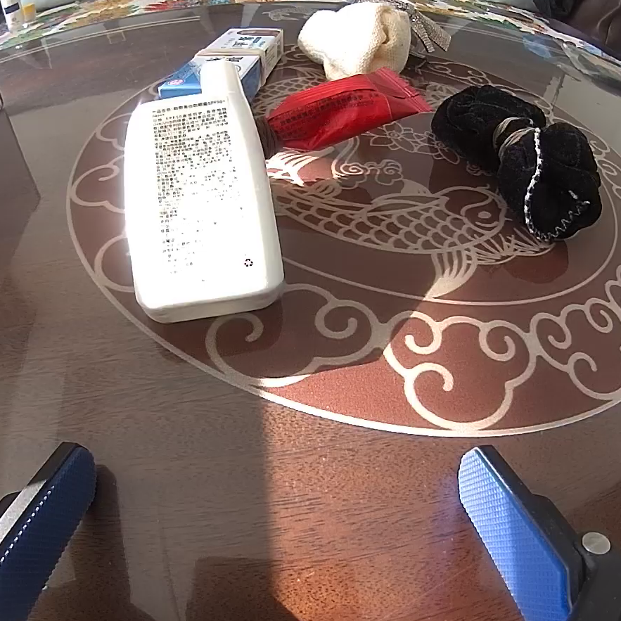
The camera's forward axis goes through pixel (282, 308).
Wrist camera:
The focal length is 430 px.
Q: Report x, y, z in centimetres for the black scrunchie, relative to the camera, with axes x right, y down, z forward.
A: [10.9, -7.2, 15.5]
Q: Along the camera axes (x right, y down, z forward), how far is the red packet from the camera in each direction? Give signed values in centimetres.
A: [3.1, -9.1, 16.4]
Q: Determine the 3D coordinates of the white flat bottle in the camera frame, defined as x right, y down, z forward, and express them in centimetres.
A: [-2.3, -4.3, 13.9]
